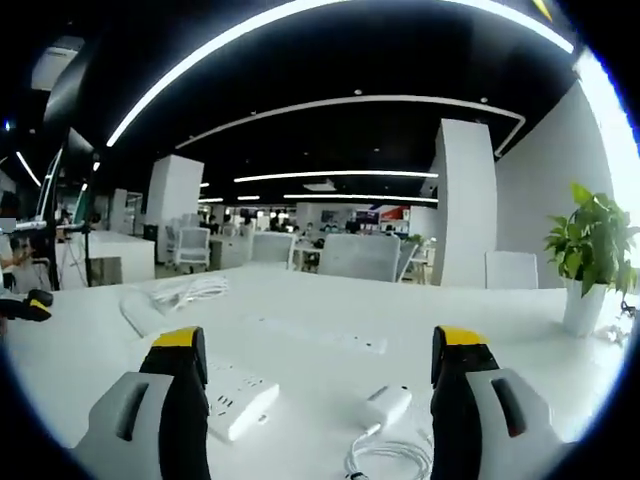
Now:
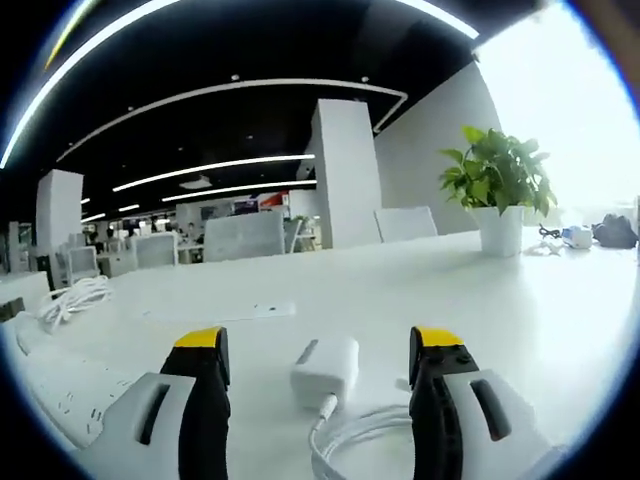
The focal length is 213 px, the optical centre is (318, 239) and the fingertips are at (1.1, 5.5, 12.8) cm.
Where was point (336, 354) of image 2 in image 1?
[393, 400]
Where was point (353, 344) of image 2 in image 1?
[408, 396]
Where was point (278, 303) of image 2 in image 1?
[375, 339]
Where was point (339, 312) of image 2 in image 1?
[417, 361]
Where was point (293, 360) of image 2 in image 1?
[366, 396]
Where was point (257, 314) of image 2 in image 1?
[354, 346]
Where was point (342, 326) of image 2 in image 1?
[413, 378]
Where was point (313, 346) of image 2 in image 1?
[383, 390]
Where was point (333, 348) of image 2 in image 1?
[394, 394]
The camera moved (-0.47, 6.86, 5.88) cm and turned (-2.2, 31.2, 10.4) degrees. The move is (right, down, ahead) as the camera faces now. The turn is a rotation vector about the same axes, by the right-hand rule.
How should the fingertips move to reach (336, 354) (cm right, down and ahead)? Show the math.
Match in image 1: (393, 400)
Lens distortion: too large to triangulate
Depth by eye ≈ 12.7 cm
Right of the camera ≈ 1.2 cm
Down from the camera ≈ 7.7 cm
Offset = (right, down, depth) − fingertips = (1.2, 7.7, 12.7) − (1.1, 5.5, 12.8) = (0.1, 2.2, -0.1) cm
If I closed now, would that point be between the fingertips? no
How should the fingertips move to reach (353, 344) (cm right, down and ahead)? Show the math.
Match in image 1: (408, 396)
Lens distortion: too large to triangulate
Depth by eye ≈ 14.1 cm
Right of the camera ≈ 2.6 cm
Down from the camera ≈ 7.7 cm
Offset = (right, down, depth) − fingertips = (2.6, 7.7, 14.1) − (1.1, 5.5, 12.8) = (1.5, 2.2, 1.3) cm
If I closed now, would that point be between the fingertips? no
